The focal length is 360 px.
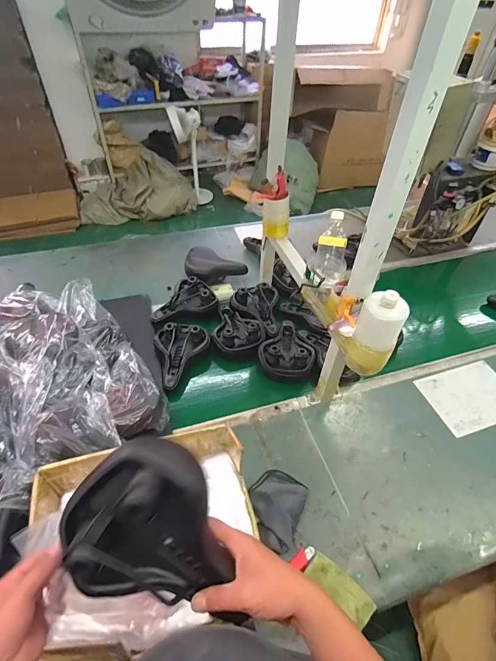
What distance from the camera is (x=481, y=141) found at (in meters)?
1.419

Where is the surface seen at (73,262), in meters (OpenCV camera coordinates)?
(-0.719, -0.282, 1.467)

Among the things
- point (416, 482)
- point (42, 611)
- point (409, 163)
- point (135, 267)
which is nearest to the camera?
point (42, 611)

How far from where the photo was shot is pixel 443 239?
5.161ft

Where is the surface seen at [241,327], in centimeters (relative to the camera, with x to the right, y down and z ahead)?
(-2.4, -1.2, 123.8)

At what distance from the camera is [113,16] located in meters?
0.748

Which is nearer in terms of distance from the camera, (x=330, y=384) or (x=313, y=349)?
(x=330, y=384)

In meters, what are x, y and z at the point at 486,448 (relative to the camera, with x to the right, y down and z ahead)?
(0.672, 0.331, 1.000)

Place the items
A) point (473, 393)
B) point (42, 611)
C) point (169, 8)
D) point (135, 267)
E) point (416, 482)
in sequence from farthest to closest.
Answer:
point (135, 267) → point (473, 393) → point (416, 482) → point (169, 8) → point (42, 611)

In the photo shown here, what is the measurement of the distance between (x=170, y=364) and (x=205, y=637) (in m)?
0.789

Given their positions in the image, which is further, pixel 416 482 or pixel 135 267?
pixel 135 267

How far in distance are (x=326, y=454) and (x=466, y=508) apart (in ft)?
1.178

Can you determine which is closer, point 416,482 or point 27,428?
point 27,428

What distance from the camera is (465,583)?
118.9 centimetres

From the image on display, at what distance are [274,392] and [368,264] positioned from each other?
63.4 centimetres

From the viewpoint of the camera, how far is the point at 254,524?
2.543 ft

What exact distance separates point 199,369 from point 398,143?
2.810 ft

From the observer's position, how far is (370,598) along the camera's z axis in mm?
743

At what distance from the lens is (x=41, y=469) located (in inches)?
27.62

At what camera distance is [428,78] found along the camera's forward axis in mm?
493

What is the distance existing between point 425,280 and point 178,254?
1.192 meters

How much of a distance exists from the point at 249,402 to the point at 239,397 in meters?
0.074

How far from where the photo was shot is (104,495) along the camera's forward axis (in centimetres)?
41.7
